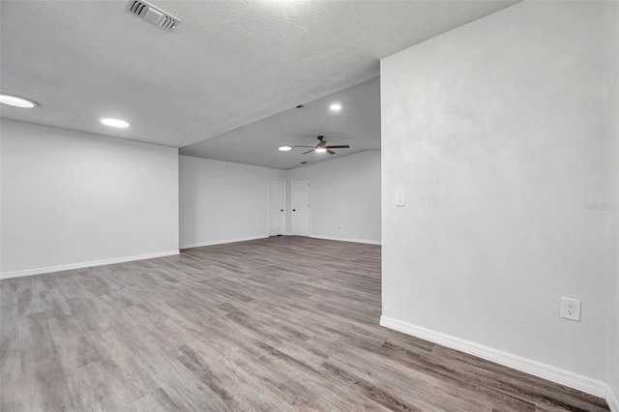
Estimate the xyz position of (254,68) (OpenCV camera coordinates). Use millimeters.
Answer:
(-542, -1368, 2318)

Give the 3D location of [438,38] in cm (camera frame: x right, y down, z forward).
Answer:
(103, -133, 186)

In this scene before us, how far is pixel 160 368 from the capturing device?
162 centimetres

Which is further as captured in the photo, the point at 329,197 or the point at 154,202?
the point at 329,197

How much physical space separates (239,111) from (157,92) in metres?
1.02

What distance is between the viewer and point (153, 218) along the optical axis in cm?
523

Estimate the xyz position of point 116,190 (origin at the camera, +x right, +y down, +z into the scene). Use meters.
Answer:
(-3.89, -0.32, 4.70)

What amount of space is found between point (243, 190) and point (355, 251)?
4.38 m

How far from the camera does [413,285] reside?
6.51ft

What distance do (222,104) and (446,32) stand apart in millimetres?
2630

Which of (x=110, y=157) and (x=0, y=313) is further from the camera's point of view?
(x=110, y=157)

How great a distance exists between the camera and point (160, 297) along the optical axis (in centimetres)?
290

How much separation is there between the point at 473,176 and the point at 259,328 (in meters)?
2.19

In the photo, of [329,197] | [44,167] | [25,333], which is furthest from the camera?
[329,197]

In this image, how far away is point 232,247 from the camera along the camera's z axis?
6680 mm

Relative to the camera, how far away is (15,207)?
3730 mm

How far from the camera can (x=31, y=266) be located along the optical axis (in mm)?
3855

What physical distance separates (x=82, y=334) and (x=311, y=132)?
4528 mm

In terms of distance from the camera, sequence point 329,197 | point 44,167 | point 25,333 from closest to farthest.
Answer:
point 25,333 → point 44,167 → point 329,197

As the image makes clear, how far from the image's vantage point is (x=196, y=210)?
6.77 m

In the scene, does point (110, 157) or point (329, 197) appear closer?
point (110, 157)

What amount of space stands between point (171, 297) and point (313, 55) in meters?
3.15

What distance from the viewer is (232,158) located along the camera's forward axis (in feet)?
23.4
